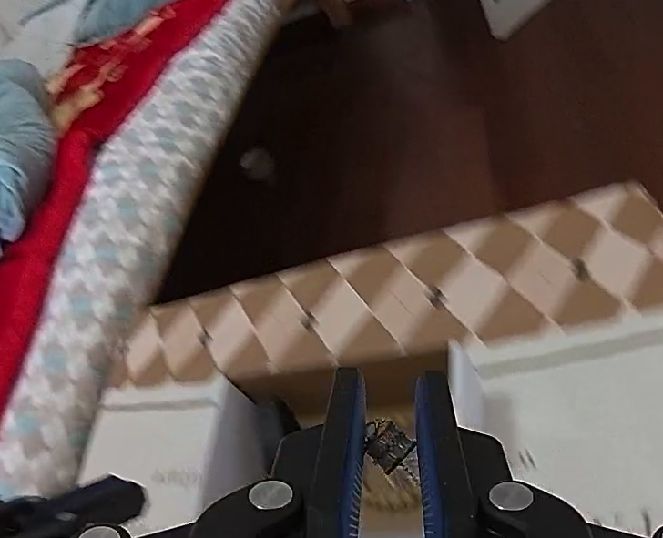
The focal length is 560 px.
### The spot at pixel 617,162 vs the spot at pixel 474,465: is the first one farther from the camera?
Yes

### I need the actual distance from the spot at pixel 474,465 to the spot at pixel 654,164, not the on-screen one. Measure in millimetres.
1140 mm

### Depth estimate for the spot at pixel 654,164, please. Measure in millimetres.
1000 mm

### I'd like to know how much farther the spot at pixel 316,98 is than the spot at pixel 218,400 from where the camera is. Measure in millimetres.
1375 mm

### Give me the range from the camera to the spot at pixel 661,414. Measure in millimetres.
314 mm

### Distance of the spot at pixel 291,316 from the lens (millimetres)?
525 mm

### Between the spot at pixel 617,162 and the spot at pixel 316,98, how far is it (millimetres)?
1030 mm

